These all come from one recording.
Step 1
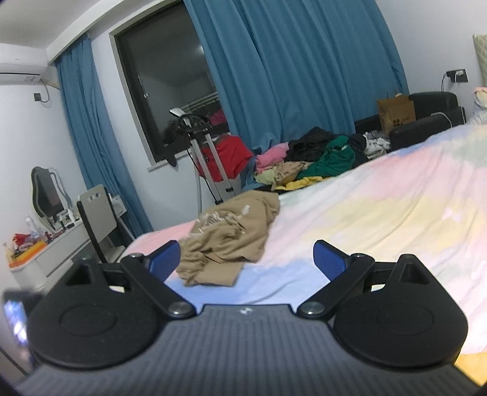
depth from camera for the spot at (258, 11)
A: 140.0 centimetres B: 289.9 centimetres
A
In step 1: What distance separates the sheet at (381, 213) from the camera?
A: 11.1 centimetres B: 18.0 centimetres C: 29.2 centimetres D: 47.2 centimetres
D
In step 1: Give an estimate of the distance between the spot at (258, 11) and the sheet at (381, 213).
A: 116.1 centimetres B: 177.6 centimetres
B
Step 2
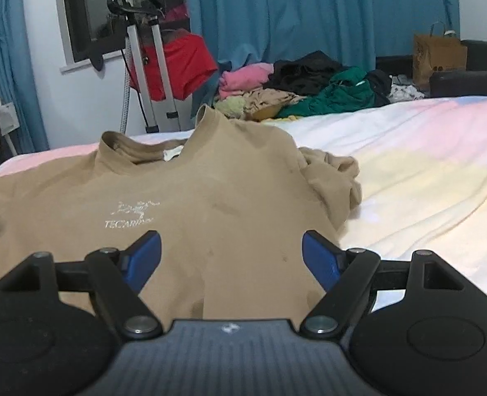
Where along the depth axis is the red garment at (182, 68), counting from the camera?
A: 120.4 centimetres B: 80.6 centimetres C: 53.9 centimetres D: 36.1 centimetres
A
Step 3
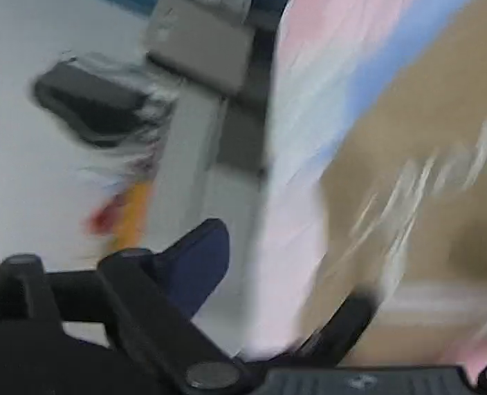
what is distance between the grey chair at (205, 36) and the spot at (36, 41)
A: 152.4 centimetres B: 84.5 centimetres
B
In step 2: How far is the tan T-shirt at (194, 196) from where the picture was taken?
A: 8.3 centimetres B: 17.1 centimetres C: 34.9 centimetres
C
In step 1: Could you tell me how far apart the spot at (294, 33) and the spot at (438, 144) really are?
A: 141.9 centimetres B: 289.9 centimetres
A
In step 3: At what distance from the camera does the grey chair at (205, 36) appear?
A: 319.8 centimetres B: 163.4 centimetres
B
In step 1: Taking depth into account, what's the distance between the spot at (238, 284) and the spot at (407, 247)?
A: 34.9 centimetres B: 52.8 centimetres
A
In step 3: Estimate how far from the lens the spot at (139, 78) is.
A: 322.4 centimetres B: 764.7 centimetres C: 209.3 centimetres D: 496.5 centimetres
C
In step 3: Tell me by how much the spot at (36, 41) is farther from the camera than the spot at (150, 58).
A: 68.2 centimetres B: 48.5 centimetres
B
